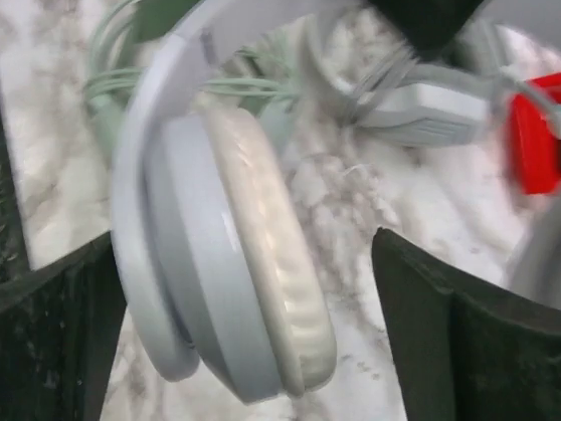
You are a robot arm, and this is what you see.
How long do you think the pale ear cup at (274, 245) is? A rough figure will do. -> 8 centimeters
